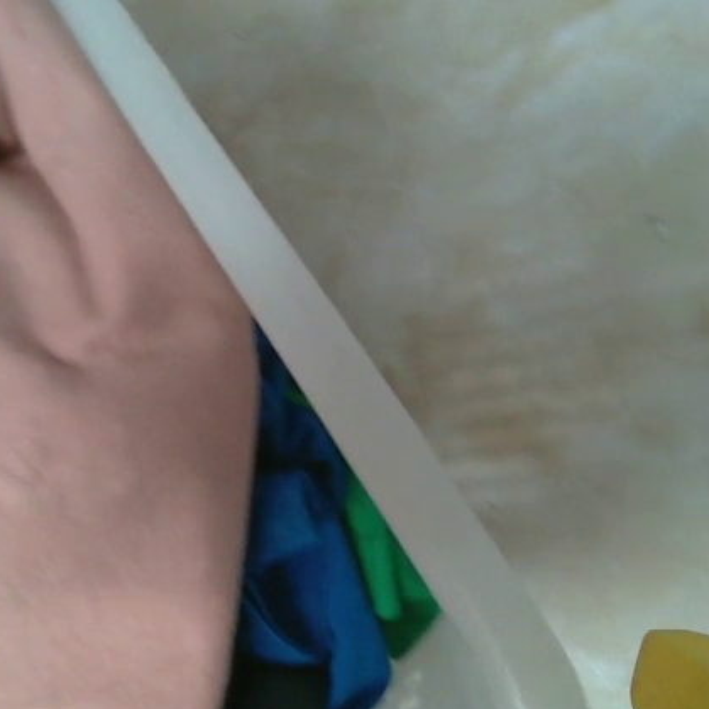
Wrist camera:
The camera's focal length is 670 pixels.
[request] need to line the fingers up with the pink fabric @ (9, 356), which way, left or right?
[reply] left
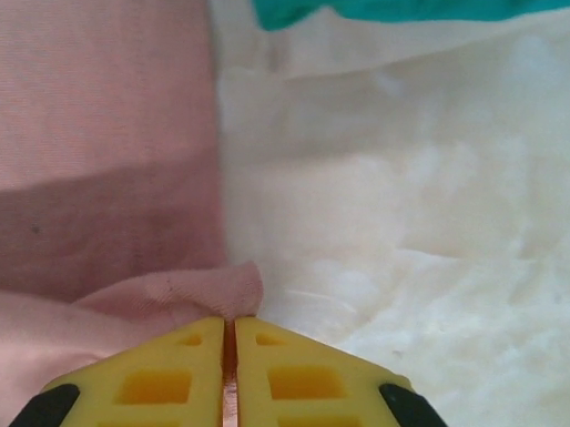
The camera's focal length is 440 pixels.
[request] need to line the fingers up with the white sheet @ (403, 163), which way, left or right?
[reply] right
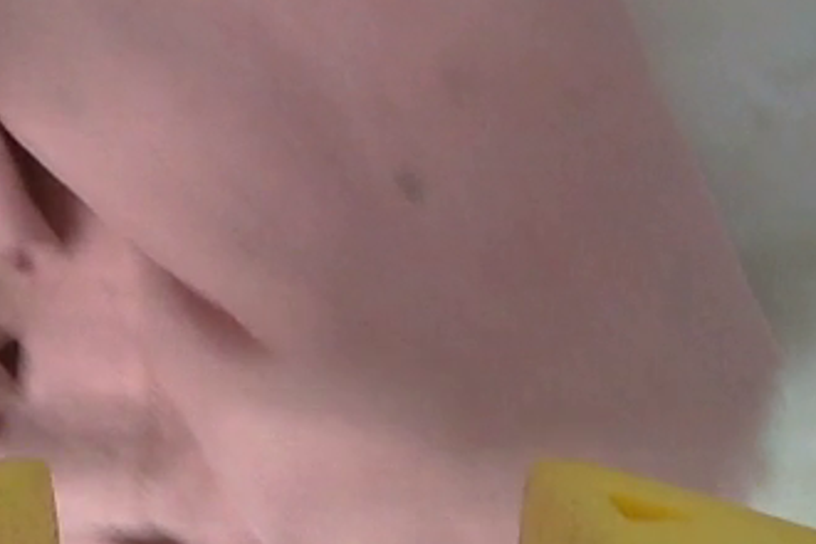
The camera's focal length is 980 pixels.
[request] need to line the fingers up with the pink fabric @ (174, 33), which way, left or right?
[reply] left
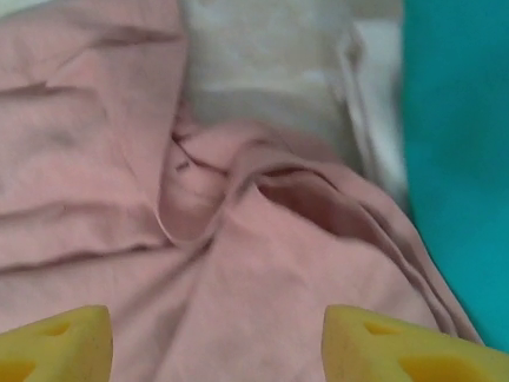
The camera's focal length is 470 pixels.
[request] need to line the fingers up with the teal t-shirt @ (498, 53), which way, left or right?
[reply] right
